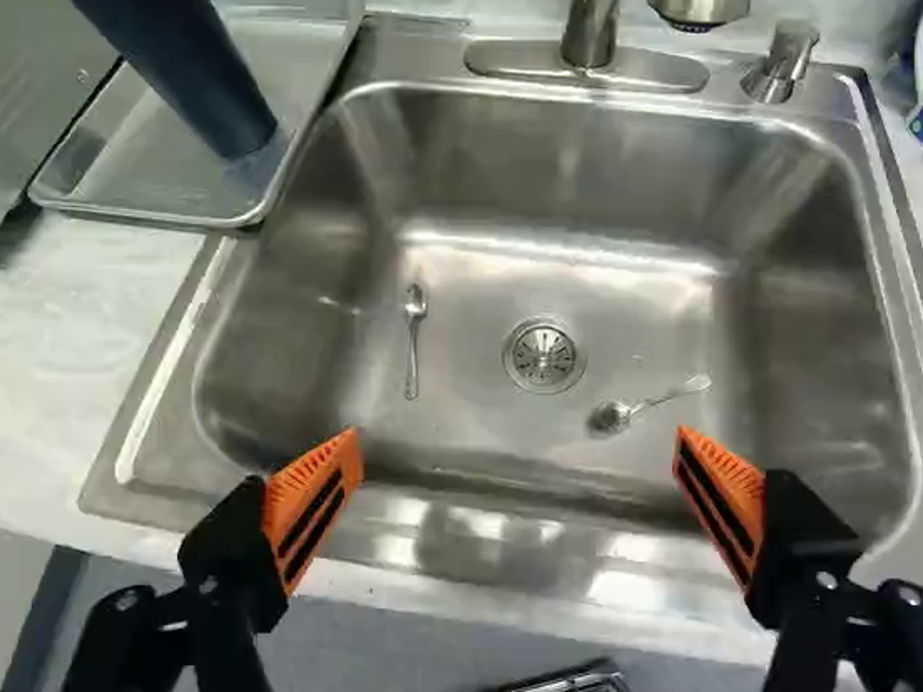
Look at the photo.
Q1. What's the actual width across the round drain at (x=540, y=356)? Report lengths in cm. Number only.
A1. 9.7

